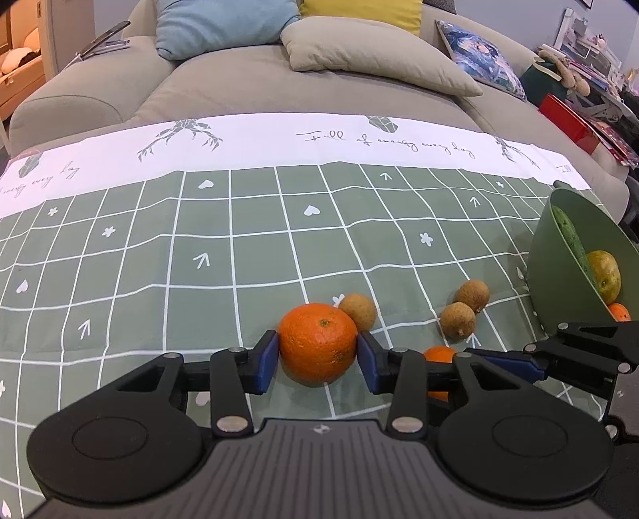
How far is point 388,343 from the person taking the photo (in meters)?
0.187

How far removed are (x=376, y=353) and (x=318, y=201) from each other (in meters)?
0.186

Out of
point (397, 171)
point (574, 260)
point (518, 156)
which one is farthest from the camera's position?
point (518, 156)

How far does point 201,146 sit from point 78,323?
0.799 feet

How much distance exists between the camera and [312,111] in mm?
412

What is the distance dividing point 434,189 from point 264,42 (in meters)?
0.731

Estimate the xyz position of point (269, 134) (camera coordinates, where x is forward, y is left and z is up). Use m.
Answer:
(0.345, 0.065, 0.167)

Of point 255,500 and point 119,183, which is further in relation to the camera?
point 119,183

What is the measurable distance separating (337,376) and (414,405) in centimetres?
8.1

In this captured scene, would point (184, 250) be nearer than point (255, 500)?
No

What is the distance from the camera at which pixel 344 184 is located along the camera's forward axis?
0.291 metres

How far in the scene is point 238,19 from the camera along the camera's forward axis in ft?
1.955

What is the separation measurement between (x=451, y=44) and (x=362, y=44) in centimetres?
57.1

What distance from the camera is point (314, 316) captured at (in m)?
0.148

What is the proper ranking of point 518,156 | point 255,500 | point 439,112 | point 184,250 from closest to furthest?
point 255,500
point 184,250
point 518,156
point 439,112

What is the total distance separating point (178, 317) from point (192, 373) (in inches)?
3.84

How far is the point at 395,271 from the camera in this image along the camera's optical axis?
0.228 meters

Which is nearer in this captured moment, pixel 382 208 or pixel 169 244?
pixel 169 244

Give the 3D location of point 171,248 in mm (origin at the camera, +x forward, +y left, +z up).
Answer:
(212, 117, 14)

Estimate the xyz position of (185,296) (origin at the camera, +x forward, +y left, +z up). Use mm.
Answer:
(187, 92, -20)

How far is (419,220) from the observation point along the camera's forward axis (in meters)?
0.270

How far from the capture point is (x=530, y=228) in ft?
0.976

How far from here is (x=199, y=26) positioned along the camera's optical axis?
0.565 m
